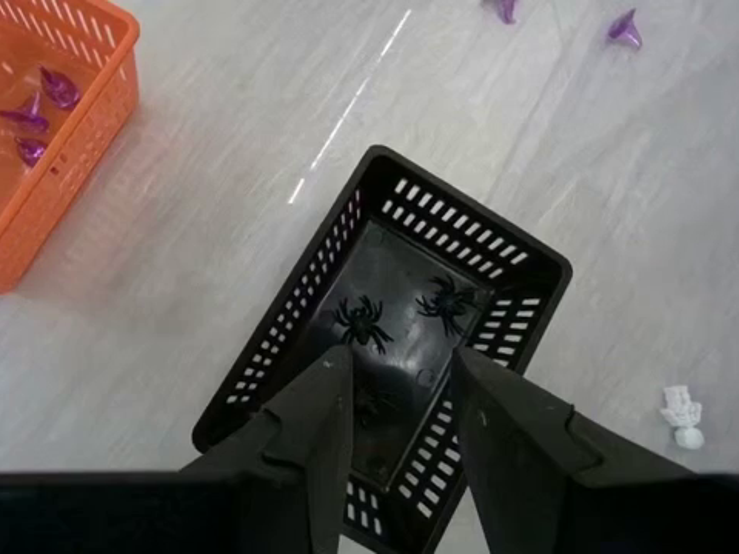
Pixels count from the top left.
> Which of point (x=210, y=271) and point (x=710, y=251) is the camera farther from?
point (x=710, y=251)
> What's the depth of point (x=60, y=259) in this frame? Report lengths in centimeters.
25.3 cm
> depth from camera for point (x=222, y=222)
Report lengths in centimeters.
26.8 cm
> Need depth of point (x=464, y=523) from the camera. Report lengths in centimeters.
26.4 cm
